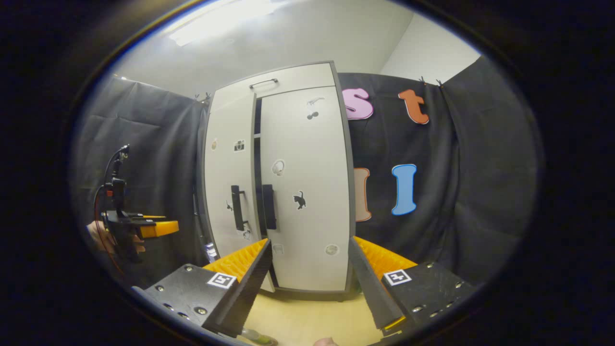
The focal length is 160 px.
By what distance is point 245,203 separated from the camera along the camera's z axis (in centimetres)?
40.9

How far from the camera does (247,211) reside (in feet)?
1.336

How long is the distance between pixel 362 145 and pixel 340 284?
29.21 inches

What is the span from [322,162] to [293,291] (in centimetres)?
57.3

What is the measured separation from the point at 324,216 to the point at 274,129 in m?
0.343

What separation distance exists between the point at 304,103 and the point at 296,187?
30.7 cm

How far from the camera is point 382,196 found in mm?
761

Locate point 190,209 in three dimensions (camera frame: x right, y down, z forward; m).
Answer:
(-0.706, 0.219, 0.708)

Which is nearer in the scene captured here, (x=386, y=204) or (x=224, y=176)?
(x=224, y=176)

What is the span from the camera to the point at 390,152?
755mm

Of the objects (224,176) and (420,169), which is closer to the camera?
(224,176)

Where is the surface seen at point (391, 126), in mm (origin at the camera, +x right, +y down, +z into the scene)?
(479, -328, 757)

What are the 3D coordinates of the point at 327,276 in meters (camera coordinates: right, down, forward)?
(0.066, 0.390, 0.433)

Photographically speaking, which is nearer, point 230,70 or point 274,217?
point 274,217

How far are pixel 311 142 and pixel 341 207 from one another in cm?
23.2

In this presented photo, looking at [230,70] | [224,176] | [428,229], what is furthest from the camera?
[230,70]

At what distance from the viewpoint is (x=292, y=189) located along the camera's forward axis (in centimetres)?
44.9

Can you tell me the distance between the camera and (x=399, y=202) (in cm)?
74.4

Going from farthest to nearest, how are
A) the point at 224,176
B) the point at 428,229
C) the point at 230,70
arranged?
the point at 230,70
the point at 428,229
the point at 224,176

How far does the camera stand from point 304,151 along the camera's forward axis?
445 millimetres

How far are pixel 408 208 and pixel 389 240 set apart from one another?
240 mm

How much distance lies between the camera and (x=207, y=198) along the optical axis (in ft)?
1.598

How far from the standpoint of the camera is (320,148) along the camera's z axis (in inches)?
17.23
